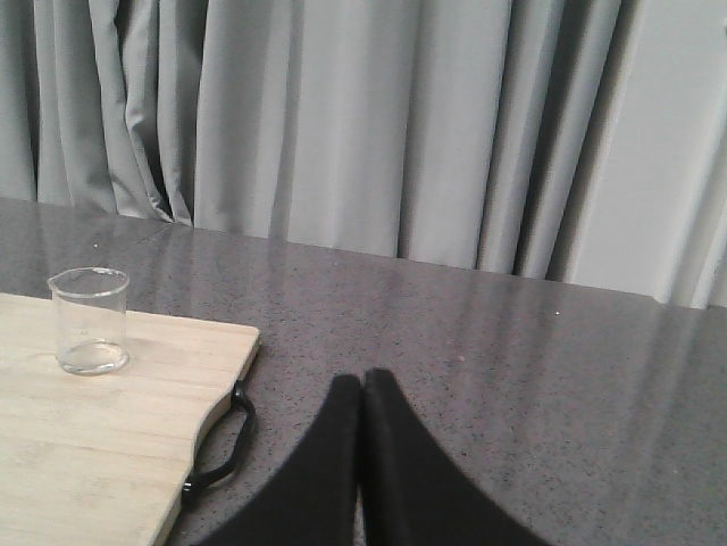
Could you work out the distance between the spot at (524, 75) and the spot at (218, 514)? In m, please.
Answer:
approx 0.610 m
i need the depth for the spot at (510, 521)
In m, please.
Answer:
That's 0.066 m.
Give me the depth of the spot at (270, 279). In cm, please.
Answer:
It's roughly 64.8 cm from the lens.
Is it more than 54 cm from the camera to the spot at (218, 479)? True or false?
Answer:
False.
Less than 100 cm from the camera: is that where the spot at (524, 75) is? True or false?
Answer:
True.
